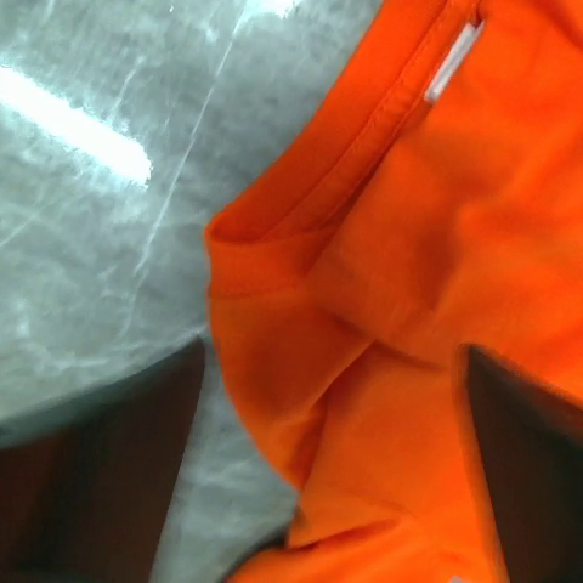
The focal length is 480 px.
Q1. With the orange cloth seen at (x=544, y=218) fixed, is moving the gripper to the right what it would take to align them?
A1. Yes

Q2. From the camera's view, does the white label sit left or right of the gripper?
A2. right

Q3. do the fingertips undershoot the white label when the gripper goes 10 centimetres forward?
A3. No

